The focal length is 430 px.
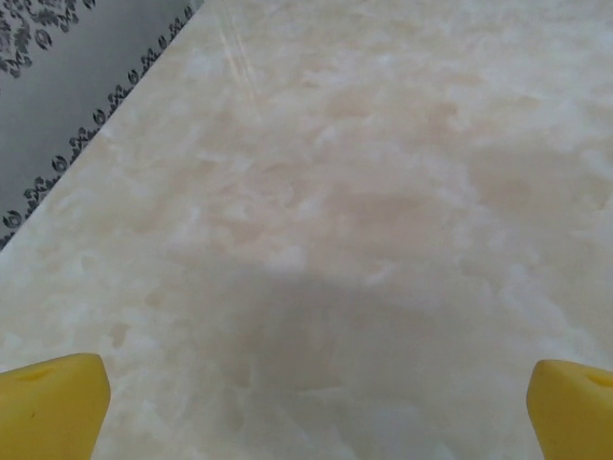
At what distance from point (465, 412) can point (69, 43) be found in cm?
39.1

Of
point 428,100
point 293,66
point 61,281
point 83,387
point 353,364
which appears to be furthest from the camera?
point 293,66

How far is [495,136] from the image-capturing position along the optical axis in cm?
24.9

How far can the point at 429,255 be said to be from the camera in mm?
212

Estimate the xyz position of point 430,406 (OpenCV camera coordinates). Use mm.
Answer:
(51, 72, 173)

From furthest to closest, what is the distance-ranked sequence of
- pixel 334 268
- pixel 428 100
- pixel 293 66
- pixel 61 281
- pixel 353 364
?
1. pixel 293 66
2. pixel 428 100
3. pixel 61 281
4. pixel 334 268
5. pixel 353 364

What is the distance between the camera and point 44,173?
34.9 centimetres

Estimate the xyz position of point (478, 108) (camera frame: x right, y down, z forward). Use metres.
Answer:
(0.109, -0.077, 0.264)

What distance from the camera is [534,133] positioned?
245 millimetres

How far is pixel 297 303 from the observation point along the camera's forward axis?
0.21 m

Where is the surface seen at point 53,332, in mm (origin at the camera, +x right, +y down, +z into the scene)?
(-134, 54, 225)

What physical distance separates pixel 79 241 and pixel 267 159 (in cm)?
12.5

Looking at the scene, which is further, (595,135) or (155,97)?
(155,97)

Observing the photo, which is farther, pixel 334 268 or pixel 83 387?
pixel 334 268

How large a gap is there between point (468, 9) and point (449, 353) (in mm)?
279

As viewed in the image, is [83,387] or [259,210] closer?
[83,387]

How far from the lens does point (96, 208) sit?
27.2 cm

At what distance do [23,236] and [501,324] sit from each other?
0.922ft

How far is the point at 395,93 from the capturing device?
0.937 feet

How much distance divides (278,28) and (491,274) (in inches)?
10.74

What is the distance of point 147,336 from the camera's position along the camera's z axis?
0.702 feet

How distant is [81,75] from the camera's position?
0.36 metres

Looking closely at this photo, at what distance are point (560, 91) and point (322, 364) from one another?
0.22 meters
